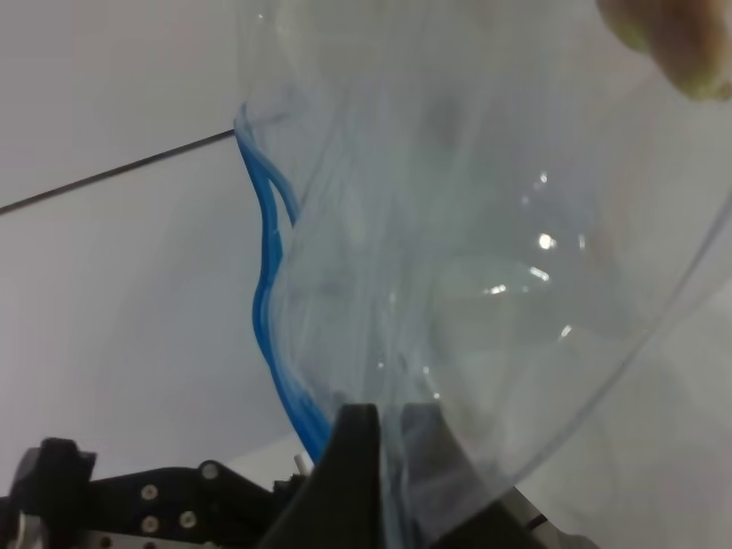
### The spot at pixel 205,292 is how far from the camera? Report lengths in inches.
Around 29.6 in

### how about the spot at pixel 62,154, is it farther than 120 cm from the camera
Nope

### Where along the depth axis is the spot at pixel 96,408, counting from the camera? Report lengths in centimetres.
Around 79.9 cm

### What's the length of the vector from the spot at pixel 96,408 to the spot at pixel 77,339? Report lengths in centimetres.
Around 10.1 cm

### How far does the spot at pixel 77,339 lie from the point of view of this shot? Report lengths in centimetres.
Around 74.4 cm

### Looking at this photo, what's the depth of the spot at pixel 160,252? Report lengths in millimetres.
Around 717 mm

